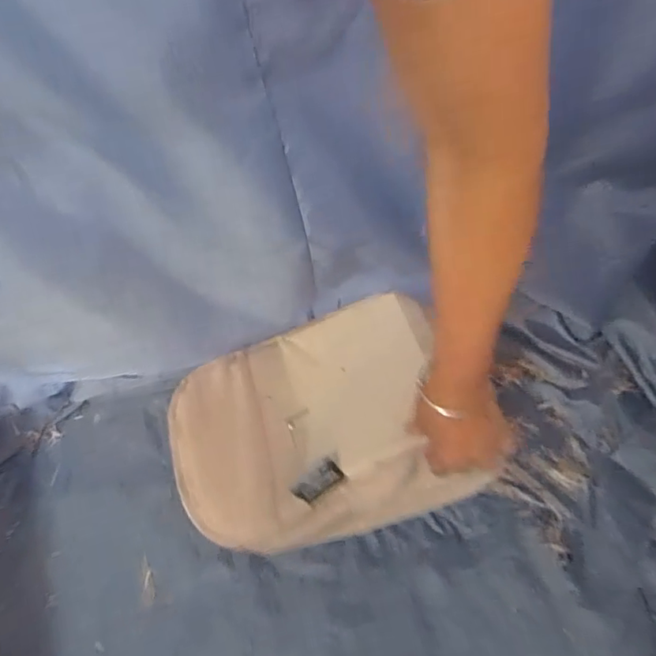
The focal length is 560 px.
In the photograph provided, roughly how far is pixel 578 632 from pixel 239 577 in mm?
387

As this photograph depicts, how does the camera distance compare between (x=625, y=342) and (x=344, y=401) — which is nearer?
(x=344, y=401)

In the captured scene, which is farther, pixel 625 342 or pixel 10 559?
pixel 625 342

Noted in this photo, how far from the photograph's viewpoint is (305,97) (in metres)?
0.43

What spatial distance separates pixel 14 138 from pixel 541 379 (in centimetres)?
71.6

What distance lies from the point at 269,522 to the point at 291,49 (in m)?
0.48

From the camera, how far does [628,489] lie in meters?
0.74

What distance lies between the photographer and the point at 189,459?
0.67 meters

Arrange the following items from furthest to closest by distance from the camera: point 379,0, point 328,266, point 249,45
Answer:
point 328,266 > point 249,45 > point 379,0

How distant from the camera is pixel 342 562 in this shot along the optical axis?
67.4 cm

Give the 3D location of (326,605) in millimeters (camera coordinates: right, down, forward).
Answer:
(-3, 325, 650)

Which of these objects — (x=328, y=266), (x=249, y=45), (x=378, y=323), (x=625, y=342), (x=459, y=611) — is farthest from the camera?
(x=625, y=342)

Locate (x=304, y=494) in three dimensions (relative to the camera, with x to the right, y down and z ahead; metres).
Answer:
(-0.027, 0.181, 0.603)

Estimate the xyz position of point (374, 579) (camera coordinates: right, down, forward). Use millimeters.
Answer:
(53, 299, 668)

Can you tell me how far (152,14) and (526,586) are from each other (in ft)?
2.27

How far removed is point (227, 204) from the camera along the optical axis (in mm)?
464

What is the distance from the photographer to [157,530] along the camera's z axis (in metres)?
0.70

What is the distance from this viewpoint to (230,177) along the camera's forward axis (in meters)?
0.45

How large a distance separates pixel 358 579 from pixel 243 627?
0.483 feet

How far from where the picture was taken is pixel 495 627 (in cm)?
65.1

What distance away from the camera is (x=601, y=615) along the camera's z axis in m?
0.65

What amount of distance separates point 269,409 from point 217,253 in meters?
0.29

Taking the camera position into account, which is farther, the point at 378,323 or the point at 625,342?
the point at 625,342
